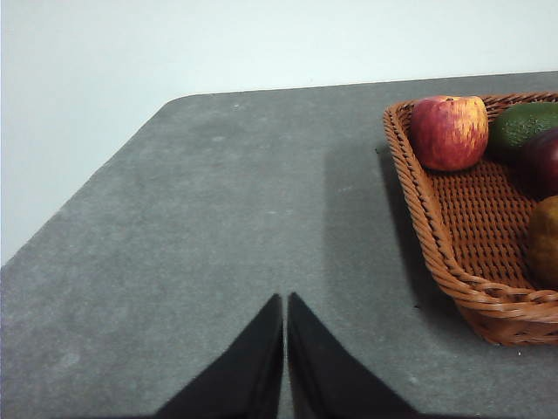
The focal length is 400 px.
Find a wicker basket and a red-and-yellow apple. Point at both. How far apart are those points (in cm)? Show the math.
Wicker basket: pixel (469, 214), depth ≈ 33.1 cm
Red-and-yellow apple: pixel (448, 124), depth ≈ 35.4 cm
Gap in the image plane ≈ 8.0 cm
Depth gap = 35.4 - 33.1 = 2.3 cm
Distance = √(gap in the image plane² + depth gap²) = √(8.0² + 2.3²) = 8.3 cm
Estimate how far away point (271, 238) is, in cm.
34.5
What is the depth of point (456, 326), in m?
0.25
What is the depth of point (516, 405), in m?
0.21
